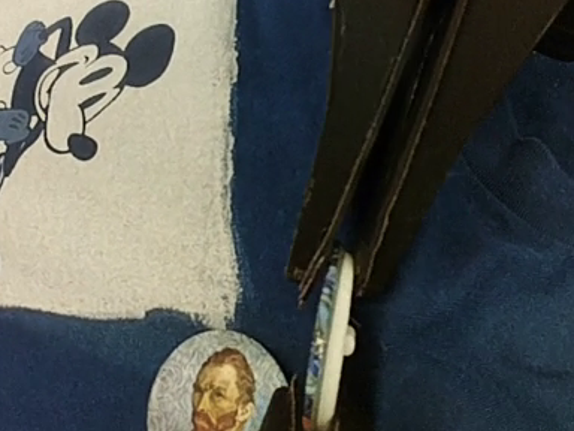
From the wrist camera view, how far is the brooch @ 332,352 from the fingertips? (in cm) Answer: 2.4
